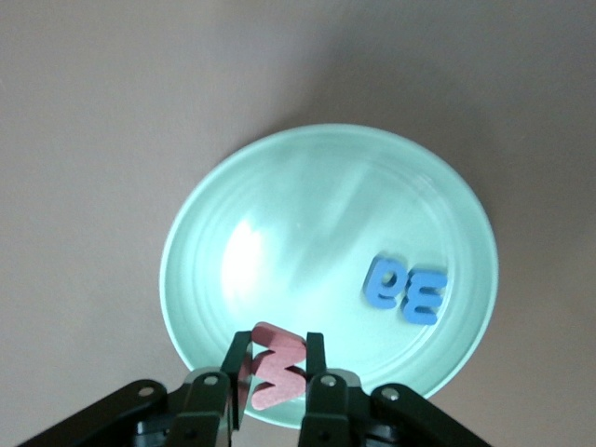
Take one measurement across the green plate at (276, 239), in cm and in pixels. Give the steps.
True size ≈ 18.9 cm
Edges: (170, 233), (498, 276)
Size in the image = √((498 − 170)² + (276 − 233)²) = 331 px
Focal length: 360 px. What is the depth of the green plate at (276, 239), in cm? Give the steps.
Distance from the camera = focal length × true size / size in the image = 360 × 18.9 / 331 = 20.6 cm
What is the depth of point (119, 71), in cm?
20.0
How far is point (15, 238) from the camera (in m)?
0.229
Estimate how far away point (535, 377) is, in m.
0.269
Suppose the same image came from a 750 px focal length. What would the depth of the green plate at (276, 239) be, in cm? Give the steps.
Distance from the camera = focal length × true size / size in the image = 750 × 18.9 / 331 = 42.8 cm
